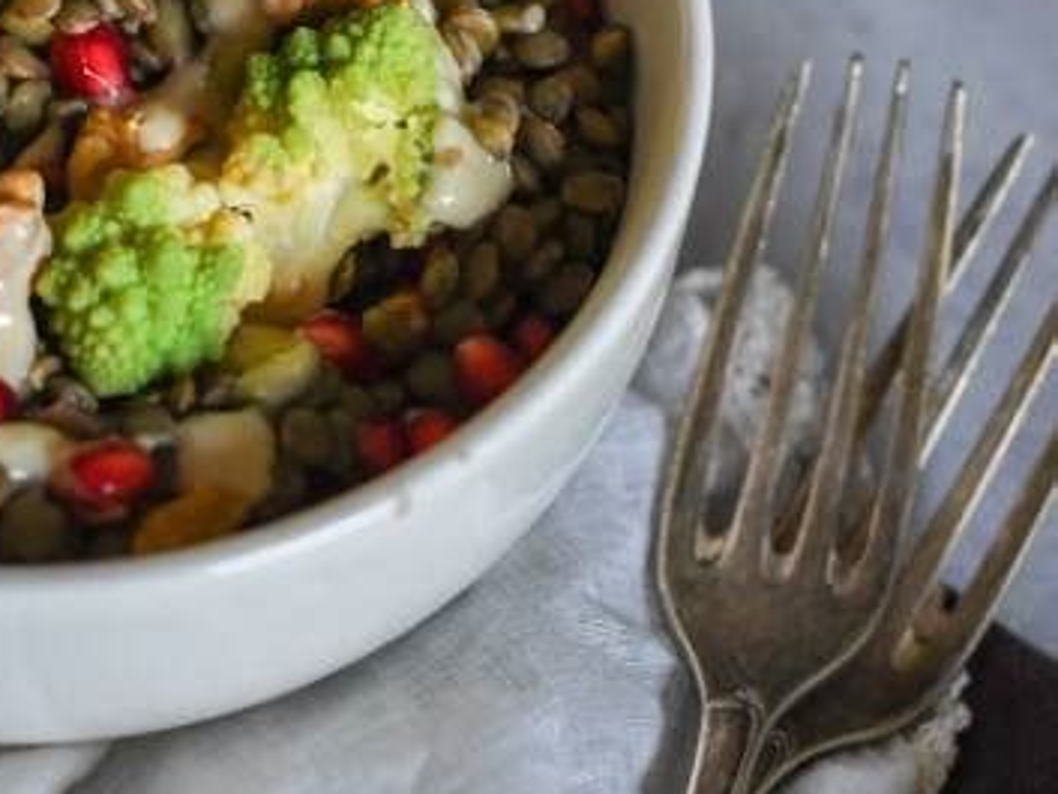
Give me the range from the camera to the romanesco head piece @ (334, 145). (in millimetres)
Estimated at 521 mm.

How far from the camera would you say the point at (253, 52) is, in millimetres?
Maybe 538 mm.

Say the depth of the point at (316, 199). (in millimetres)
521 mm, roughly.

